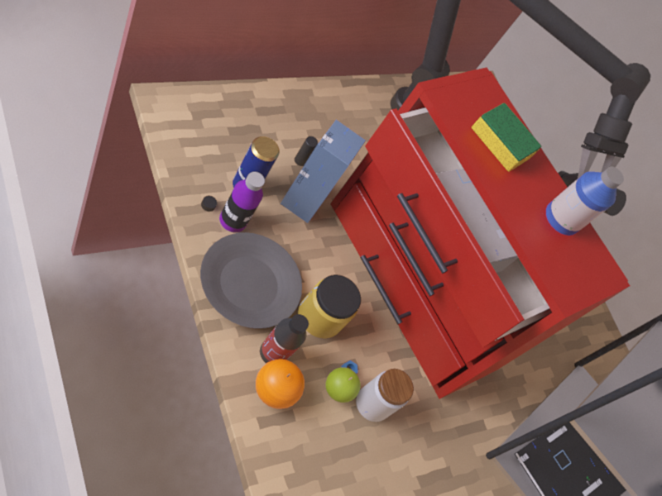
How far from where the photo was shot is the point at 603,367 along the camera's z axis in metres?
1.693

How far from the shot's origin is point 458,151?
128.1 cm

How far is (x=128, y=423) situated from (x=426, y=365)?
0.968m

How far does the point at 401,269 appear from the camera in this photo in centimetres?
147.2

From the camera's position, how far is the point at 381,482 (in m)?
1.390

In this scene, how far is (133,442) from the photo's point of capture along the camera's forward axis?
6.892 feet

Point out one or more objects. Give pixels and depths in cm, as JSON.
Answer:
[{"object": "jar", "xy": [385, 394], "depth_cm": 135.2}, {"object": "sponge", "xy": [506, 136], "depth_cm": 127.7}]

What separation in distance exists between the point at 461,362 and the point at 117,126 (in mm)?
911

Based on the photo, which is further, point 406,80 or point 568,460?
point 406,80

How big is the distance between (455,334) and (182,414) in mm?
1037

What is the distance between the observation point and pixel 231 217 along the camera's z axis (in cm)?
147.3

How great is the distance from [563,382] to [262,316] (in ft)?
2.049

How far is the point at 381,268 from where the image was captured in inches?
59.89

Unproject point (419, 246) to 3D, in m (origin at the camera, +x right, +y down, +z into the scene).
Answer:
(0.153, -0.002, 1.410)

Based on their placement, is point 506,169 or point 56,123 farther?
point 56,123

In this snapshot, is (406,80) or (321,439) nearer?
(321,439)

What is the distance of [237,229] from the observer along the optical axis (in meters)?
1.503

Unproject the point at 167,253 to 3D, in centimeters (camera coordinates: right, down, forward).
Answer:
(-47.7, 1.6, 238.8)
